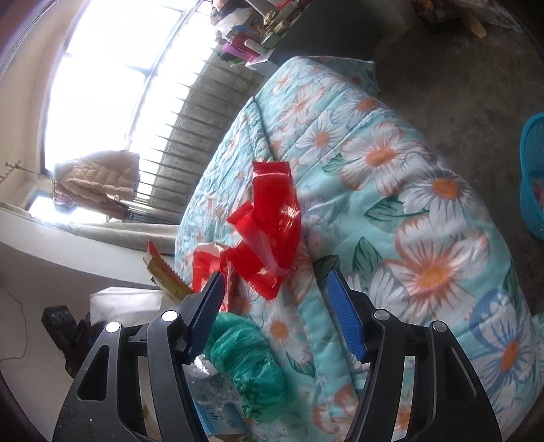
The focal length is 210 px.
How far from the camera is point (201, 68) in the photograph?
4.900ft

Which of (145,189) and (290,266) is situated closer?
(290,266)

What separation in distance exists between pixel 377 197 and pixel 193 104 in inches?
85.59

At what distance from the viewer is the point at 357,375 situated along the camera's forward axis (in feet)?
0.346

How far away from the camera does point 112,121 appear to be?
58.74 inches

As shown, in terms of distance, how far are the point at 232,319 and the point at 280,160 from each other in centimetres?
17.4

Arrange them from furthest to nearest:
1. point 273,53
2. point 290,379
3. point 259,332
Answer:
1. point 273,53
2. point 259,332
3. point 290,379

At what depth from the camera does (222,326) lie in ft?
0.532

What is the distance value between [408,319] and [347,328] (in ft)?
0.151

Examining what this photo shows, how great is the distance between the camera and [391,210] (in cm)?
12.0

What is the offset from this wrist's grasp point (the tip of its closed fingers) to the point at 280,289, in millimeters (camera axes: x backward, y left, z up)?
(-40, -1, -18)

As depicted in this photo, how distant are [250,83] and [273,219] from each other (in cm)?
215.7

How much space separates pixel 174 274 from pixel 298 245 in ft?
0.392

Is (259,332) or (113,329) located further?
(259,332)

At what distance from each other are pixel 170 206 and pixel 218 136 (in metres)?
1.074

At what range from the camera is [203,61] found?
144.3 centimetres

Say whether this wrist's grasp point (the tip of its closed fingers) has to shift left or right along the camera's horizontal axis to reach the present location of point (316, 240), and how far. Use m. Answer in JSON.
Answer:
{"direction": "right", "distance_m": 0.030}

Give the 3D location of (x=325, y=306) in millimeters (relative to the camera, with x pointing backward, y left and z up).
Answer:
(-138, -34, -58)

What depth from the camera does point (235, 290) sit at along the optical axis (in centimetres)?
23.0

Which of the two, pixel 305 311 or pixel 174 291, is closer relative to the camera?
pixel 305 311

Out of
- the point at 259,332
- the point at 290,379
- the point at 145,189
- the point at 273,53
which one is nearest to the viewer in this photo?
the point at 290,379

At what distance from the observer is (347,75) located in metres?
0.323

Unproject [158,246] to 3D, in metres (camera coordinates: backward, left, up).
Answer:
(-1.367, 0.885, -0.164)

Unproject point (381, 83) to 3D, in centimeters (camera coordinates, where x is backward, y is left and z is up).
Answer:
(-64.8, -43.3, 58.6)

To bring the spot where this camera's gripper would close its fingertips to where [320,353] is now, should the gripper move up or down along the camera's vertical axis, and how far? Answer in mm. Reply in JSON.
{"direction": "down", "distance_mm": 56}

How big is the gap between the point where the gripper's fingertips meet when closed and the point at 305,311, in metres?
0.038

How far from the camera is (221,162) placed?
0.372 m
